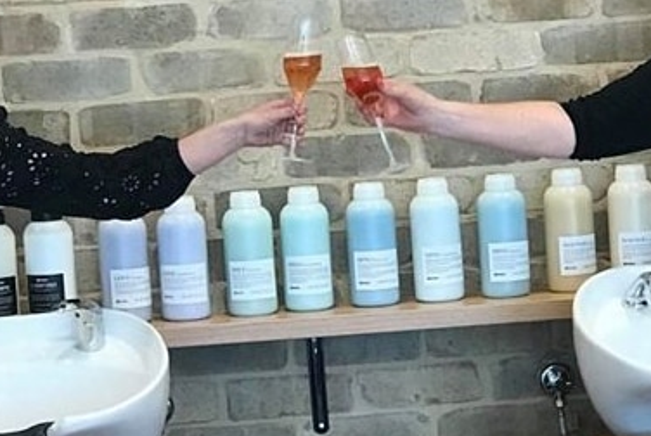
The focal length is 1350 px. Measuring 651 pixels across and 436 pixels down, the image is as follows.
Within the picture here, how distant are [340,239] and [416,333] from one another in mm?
207

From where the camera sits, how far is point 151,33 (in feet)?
7.22

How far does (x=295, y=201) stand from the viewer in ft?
7.00

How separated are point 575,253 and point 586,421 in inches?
13.0

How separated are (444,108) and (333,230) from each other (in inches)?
12.8

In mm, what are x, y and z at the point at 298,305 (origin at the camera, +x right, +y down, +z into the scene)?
(-42, 137, 2118)

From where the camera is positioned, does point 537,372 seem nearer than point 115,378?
No

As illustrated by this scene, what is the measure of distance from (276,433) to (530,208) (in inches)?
22.5

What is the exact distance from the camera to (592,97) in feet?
6.88

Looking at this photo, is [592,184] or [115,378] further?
[592,184]

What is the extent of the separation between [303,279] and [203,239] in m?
0.17

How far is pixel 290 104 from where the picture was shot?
2.01m

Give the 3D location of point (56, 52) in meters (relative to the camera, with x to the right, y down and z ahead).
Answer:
(-0.44, -0.27, 2.20)

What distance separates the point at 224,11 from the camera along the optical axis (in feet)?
7.22

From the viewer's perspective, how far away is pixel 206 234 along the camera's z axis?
7.24 feet

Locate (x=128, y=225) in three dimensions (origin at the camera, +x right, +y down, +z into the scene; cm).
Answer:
(-31, 1, 212)

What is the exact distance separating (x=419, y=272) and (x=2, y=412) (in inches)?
27.2

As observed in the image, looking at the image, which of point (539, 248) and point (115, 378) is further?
point (539, 248)

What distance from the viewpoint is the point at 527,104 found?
6.90ft

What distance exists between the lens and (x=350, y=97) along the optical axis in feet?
7.18

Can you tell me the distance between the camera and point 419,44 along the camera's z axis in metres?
2.22
